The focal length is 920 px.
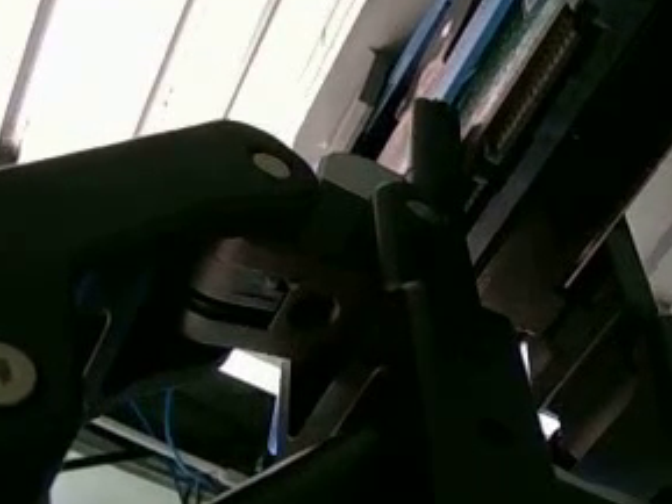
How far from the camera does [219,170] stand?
0.107 m

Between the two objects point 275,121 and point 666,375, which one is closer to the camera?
point 666,375

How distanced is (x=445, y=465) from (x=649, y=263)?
23.3 cm

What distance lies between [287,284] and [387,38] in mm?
174

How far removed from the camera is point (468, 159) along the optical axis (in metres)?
0.135

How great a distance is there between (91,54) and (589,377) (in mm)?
218

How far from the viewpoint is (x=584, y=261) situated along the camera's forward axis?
0.431ft

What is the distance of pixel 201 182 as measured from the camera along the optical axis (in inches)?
4.10

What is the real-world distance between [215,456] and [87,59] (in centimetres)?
102.1

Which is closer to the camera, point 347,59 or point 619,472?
point 619,472

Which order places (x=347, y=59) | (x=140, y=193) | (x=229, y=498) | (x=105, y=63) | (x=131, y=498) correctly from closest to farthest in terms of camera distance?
1. (x=229, y=498)
2. (x=140, y=193)
3. (x=347, y=59)
4. (x=105, y=63)
5. (x=131, y=498)

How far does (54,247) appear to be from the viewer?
3.42 inches

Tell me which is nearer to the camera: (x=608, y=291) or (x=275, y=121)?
(x=608, y=291)

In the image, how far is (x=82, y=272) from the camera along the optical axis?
87 mm

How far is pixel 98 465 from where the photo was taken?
1365mm

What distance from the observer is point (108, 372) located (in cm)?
10.0

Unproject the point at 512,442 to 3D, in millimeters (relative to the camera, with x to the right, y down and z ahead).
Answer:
(16, 17, 81)

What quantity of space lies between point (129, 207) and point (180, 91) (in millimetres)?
209

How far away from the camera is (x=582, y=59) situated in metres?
0.119

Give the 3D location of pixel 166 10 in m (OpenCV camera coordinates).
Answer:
(-0.050, -0.073, 0.285)

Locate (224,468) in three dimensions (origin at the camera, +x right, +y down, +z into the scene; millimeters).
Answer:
(-143, 283, 1219)

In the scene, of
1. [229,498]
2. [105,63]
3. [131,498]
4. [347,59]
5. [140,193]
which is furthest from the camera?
[131,498]
